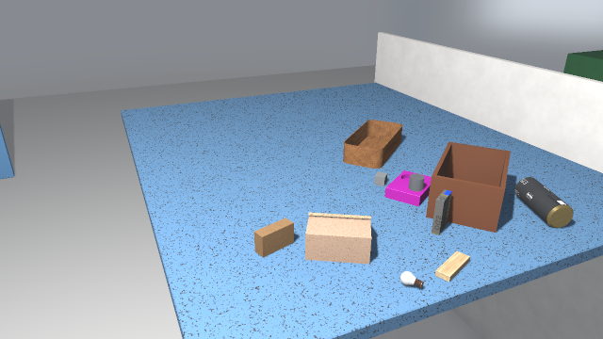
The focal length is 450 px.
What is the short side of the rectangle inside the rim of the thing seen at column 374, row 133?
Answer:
approximately 0.103 metres
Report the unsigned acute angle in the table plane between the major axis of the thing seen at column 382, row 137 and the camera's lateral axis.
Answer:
approximately 64 deg
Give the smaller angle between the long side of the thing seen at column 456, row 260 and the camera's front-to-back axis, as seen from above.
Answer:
approximately 43 deg
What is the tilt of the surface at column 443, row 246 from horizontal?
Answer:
approximately 0 deg
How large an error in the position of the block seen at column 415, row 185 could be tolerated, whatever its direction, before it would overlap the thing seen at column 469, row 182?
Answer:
approximately 0.008 metres
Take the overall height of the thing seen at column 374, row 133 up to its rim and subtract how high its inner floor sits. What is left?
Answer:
approximately 0.052 metres
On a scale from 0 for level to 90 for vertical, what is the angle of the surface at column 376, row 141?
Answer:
approximately 1 deg
